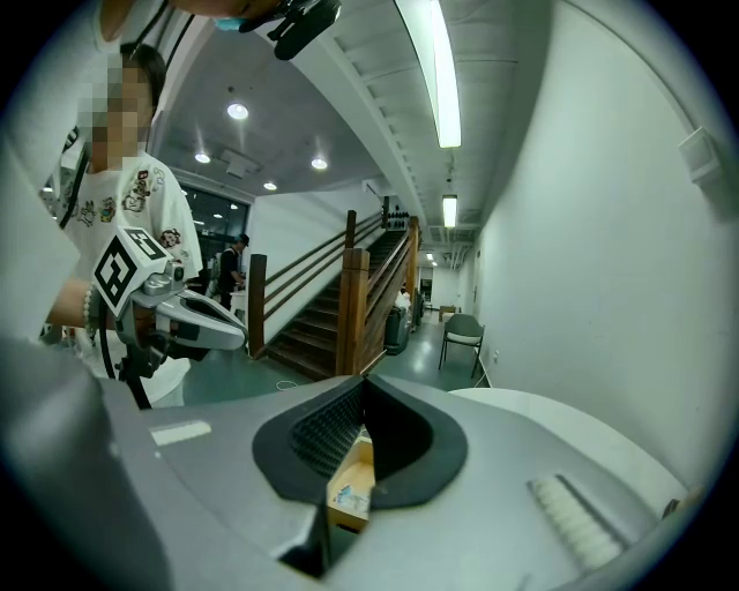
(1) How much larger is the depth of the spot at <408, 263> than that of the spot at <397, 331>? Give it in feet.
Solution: 2 ft
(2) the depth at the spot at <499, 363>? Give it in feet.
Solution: 4 ft
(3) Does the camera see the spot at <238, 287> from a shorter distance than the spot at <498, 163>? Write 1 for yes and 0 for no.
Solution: 0
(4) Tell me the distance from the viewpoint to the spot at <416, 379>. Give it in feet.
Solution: 6 ft
